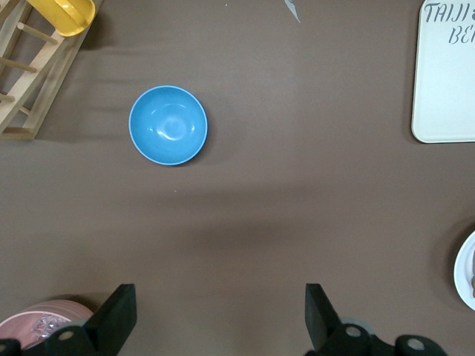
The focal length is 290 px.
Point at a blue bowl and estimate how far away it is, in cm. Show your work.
Location: (167, 119)
Opposite edges: (168, 85), (168, 165)
Span in the image = 165 - 85 = 80 px
Physical span ≈ 13.9 cm
Distance = focal length * physical span / span in the image = 290 * 13.9 / 80 = 50.4 cm
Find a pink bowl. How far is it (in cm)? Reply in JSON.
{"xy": [17, 326], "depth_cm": 58.1}
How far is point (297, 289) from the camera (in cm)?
60.4
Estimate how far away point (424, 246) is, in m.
0.590
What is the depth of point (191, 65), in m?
0.527
